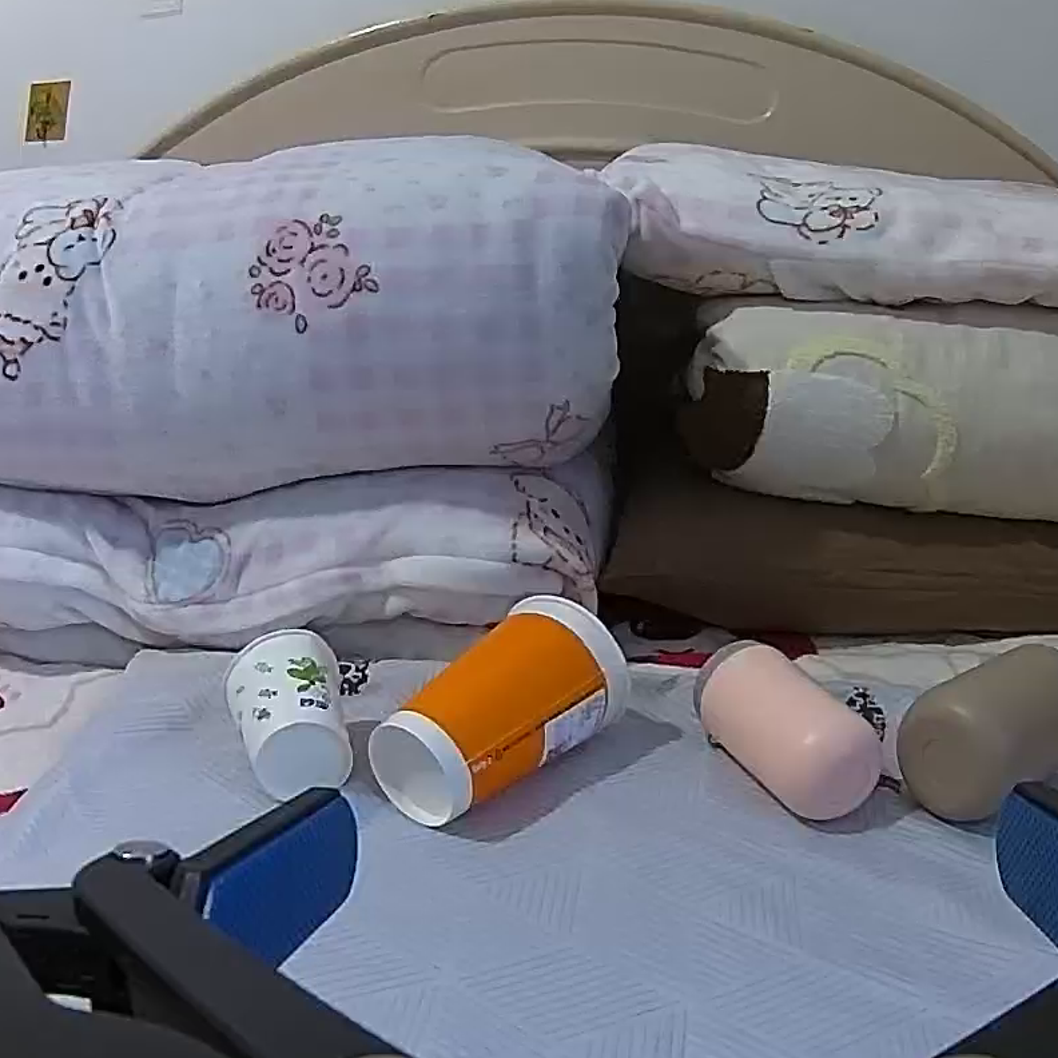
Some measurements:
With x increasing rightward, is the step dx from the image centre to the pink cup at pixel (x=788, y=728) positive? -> Yes
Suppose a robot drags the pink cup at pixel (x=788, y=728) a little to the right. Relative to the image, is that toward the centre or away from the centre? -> Away from the centre
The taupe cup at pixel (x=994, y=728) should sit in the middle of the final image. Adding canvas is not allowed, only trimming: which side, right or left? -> Left
